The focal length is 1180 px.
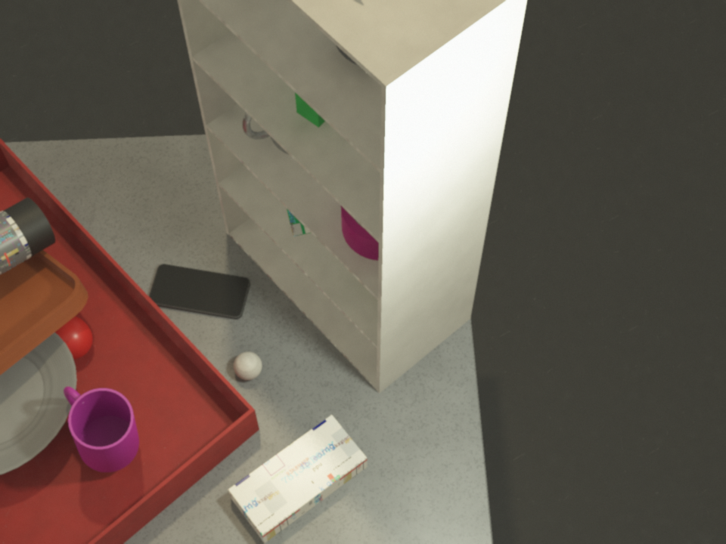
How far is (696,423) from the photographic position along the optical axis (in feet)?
8.260

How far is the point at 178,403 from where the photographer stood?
164.9 cm

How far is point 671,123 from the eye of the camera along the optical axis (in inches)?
113.53

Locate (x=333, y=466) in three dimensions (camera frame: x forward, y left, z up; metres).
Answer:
(1.568, 0.039, -0.259)

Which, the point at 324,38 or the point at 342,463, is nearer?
the point at 324,38

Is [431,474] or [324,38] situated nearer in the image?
[324,38]

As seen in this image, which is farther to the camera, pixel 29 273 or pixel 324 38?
pixel 29 273

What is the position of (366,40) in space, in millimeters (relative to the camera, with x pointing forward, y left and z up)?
(1058, -3, 208)

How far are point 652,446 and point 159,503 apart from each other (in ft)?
4.232

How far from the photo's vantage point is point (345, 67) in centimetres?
121.9

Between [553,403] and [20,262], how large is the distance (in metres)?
1.284

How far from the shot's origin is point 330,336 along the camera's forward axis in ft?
5.554

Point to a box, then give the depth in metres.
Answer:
(298, 478), 1.560 metres

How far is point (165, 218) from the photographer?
5.886 ft

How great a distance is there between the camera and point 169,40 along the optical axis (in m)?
3.010

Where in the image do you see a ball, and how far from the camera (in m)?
(247,366), 1.637 m

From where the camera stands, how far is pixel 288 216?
162.4cm

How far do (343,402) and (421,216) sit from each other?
1.430 feet

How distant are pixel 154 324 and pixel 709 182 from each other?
5.241 ft
